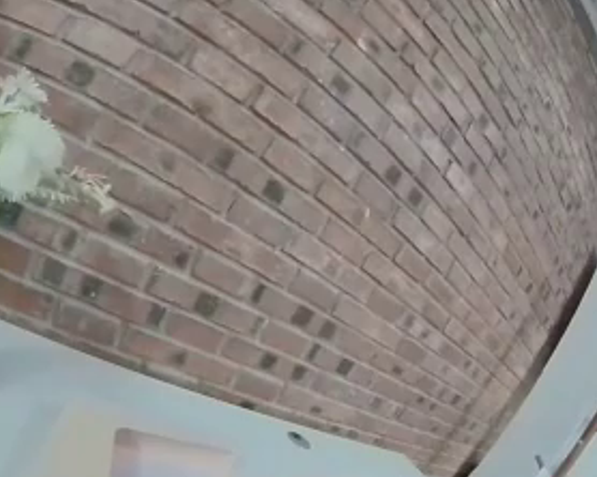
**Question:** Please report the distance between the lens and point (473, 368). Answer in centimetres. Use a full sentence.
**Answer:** The distance from the camera to point (473, 368) is 95.4 centimetres.

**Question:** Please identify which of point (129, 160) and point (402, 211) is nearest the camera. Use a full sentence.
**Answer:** Measured from the camera, the closer of point (129, 160) and point (402, 211) is point (129, 160).

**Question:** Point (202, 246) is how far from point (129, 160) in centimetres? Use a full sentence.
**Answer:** The direct distance between point (129, 160) and point (202, 246) works out to 18.2 centimetres.

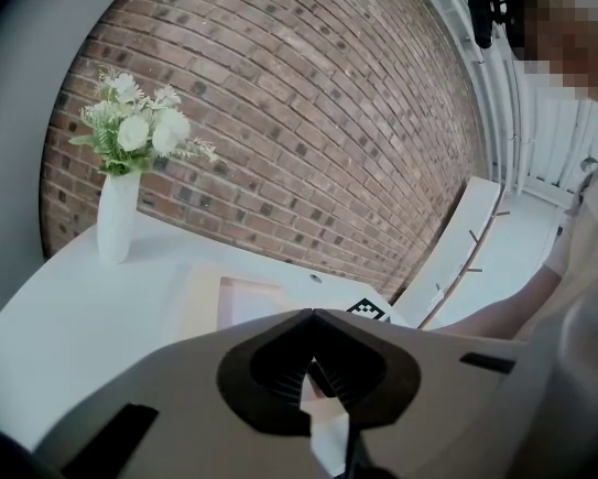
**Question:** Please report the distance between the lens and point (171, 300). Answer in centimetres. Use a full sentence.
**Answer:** The distance from the camera to point (171, 300) is 27.1 centimetres.

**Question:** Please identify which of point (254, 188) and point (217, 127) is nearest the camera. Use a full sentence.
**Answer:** Measured from the camera, the closer of point (254, 188) and point (217, 127) is point (217, 127).

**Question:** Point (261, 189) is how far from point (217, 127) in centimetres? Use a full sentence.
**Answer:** The direct distance between point (217, 127) and point (261, 189) works out to 23.5 centimetres.

